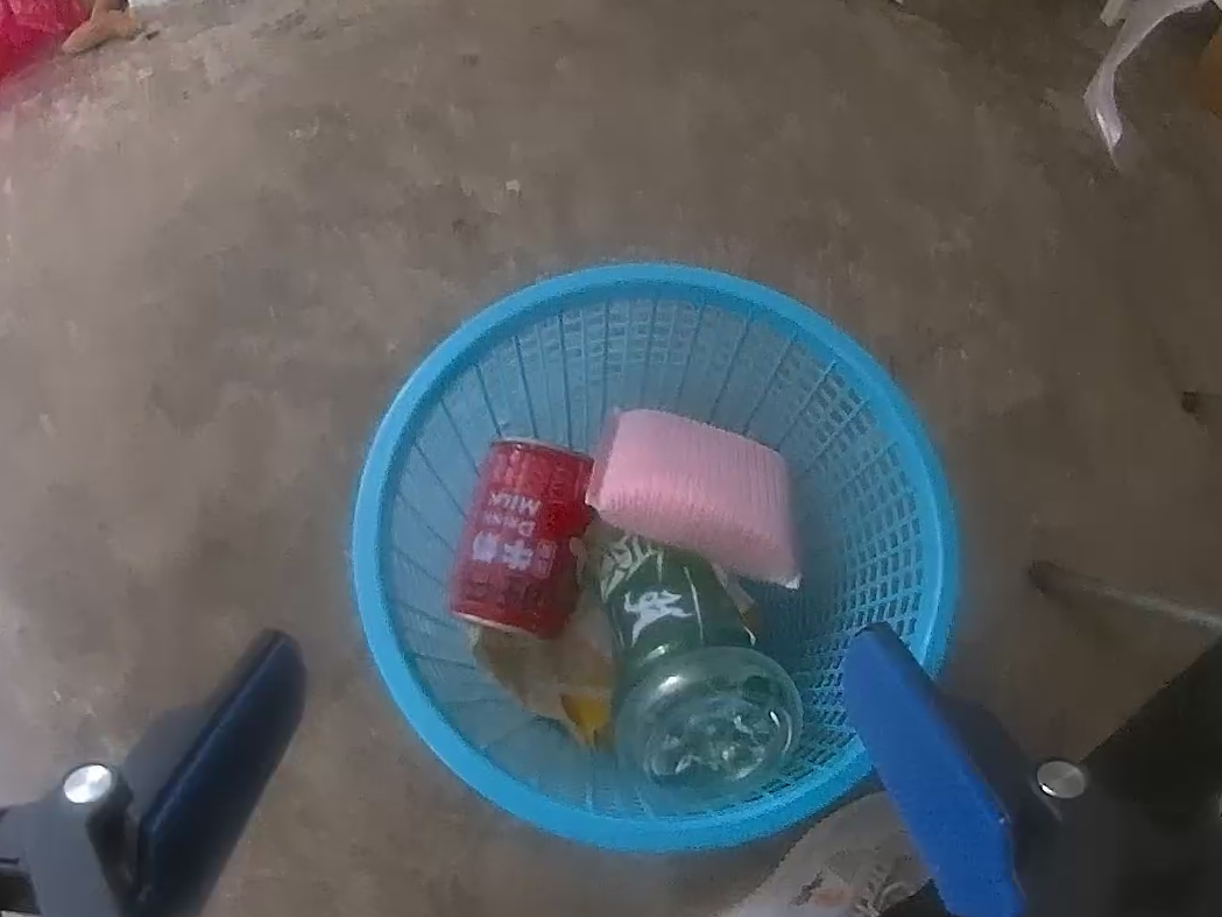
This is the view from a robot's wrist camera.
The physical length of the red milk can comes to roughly 8.9 centimeters.
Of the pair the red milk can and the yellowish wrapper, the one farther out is the yellowish wrapper.
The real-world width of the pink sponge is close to 10.4 centimeters.
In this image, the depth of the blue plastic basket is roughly 30.8 centimeters.
